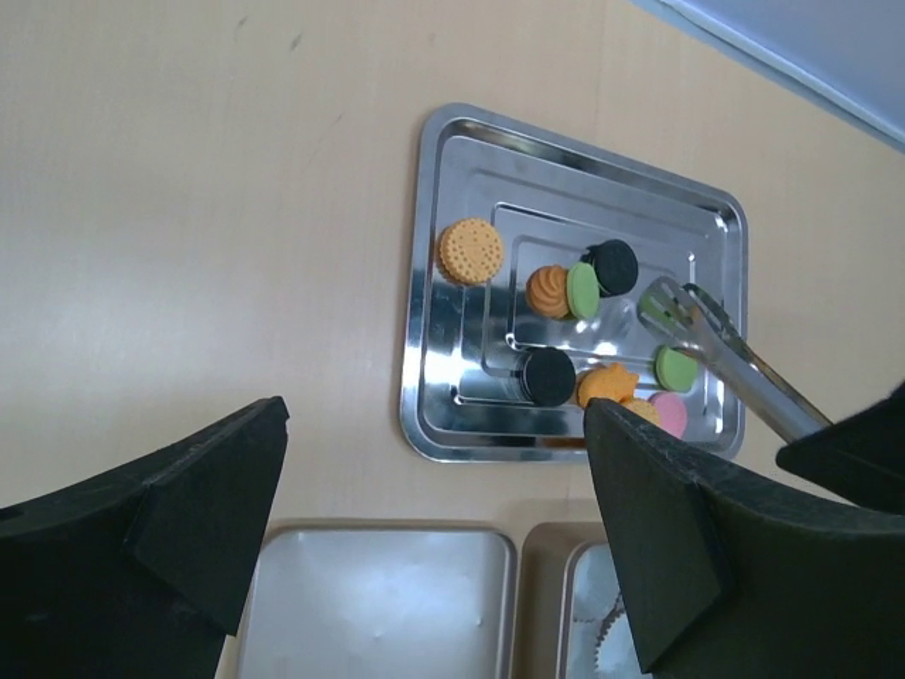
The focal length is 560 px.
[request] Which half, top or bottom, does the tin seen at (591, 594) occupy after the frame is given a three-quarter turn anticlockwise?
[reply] Bottom
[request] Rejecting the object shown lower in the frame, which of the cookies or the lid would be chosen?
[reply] The cookies
